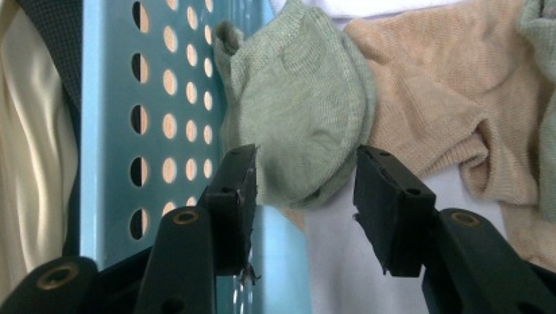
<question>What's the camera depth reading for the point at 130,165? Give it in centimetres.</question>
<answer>8.0 centimetres.</answer>
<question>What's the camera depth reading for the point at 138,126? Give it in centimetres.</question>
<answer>8.4 centimetres.</answer>
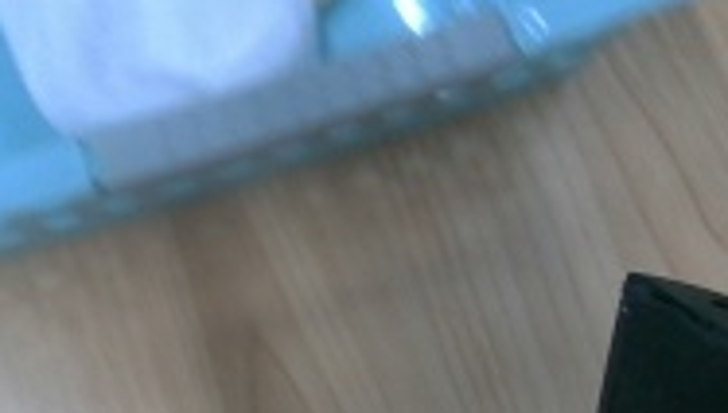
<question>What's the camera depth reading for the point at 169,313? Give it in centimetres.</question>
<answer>21.8 centimetres.</answer>
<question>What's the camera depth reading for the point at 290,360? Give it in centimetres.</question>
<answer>22.1 centimetres.</answer>
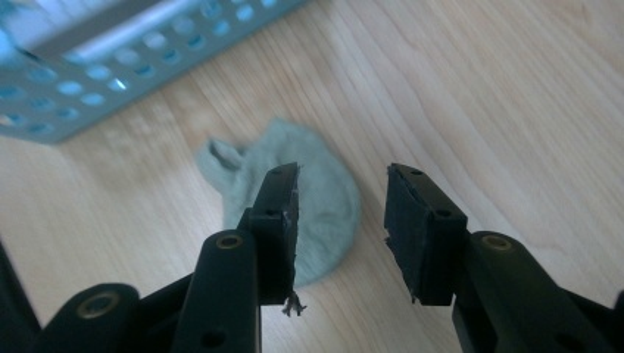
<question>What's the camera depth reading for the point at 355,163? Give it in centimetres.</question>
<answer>17.7 centimetres.</answer>
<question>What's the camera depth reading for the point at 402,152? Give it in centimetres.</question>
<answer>17.7 centimetres.</answer>
